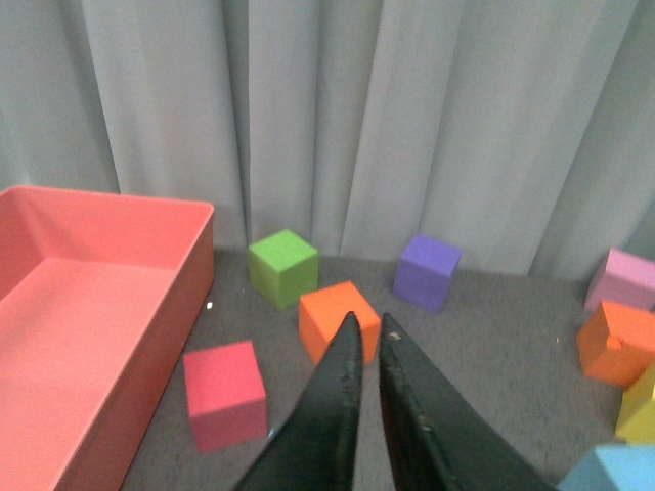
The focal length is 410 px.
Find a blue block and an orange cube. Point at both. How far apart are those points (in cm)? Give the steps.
Blue block: at (612, 467), depth ≈ 22.7 cm
Orange cube: at (617, 337), depth ≈ 40.2 cm
Difference in the image plane ≈ 13.4 cm
Depth difference = 40.2 - 22.7 = 17.5 cm
Straight-line distance = √(difference in the image plane² + depth difference²) = √(13.4² + 17.5²) = 22.0 cm
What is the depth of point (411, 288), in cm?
50.0
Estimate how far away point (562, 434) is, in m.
0.372
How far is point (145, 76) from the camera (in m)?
0.455
